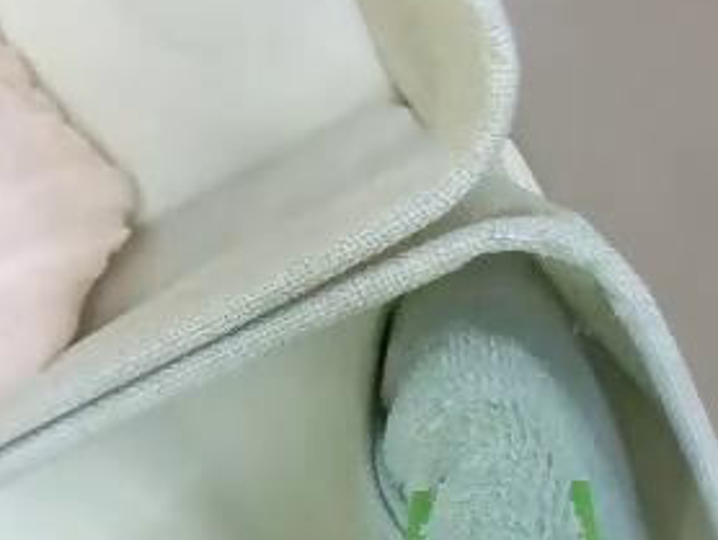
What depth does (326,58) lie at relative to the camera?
0.293m

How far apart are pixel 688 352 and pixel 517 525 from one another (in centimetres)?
25.2

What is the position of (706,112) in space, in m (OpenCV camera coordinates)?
(0.131, -0.060, 0.335)

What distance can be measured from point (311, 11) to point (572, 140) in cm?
10.6

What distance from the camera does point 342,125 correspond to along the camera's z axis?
29.2 centimetres

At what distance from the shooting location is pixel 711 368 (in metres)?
0.362

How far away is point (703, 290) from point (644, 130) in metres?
0.070

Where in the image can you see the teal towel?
(486, 487)

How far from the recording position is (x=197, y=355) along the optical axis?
0.189 meters

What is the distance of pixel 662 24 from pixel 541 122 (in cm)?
6.0

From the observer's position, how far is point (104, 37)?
0.280 m

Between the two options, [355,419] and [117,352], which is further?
[355,419]

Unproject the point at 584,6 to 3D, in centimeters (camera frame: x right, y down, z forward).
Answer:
(8.0, -9.4, 31.8)

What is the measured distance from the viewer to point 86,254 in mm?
243

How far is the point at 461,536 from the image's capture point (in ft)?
0.425

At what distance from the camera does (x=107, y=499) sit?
1.059ft

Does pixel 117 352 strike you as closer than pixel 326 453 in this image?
Yes
